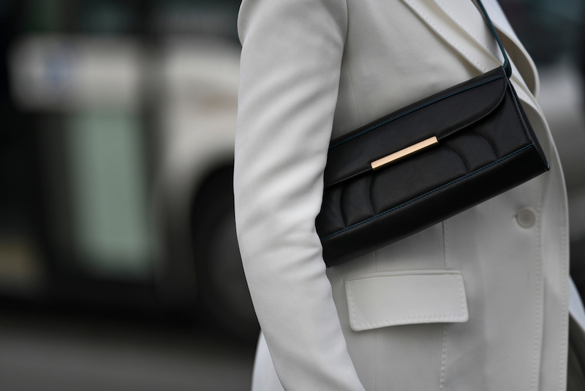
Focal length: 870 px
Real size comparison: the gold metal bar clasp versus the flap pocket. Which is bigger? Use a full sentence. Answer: Judging true size, the larger of the gold metal bar clasp and the flap pocket is the flap pocket.
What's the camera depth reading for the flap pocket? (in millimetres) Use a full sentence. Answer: The flap pocket lies at roughly 937 millimetres from the camera.
